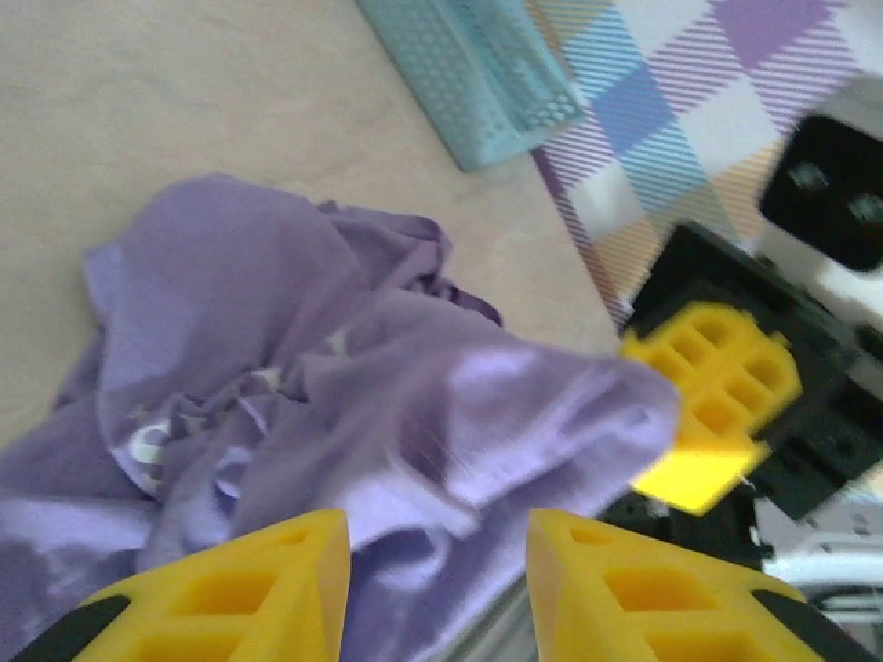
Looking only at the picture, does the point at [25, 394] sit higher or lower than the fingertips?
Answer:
higher
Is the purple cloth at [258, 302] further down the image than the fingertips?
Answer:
no
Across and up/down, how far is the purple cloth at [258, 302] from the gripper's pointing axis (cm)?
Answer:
10.6 left / 5.5 down
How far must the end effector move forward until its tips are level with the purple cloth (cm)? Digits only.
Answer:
23.4
